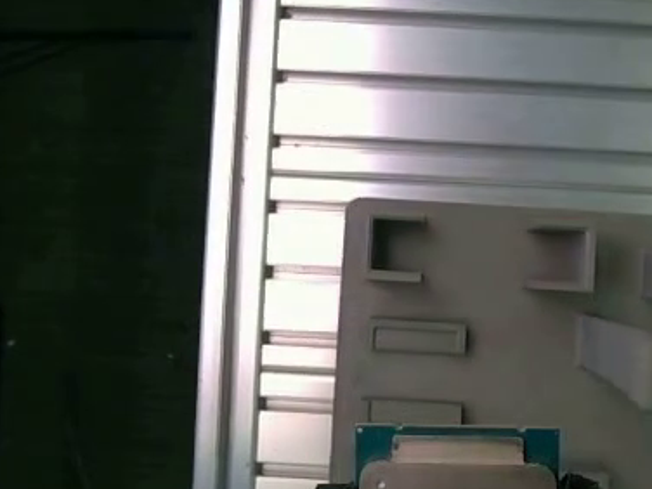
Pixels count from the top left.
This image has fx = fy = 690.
Depth estimate for pixel (245,347), please.
0.43 metres

distance camera pixel (89,465)
1.31 metres

Find which of pixel (533,397) and pixel (21,443) lies farther from the camera.
pixel (21,443)

camera to pixel (58,418) distance pls
1.32 metres

Tell me the distance from the viewpoint to pixel (44,399).
1.32 metres

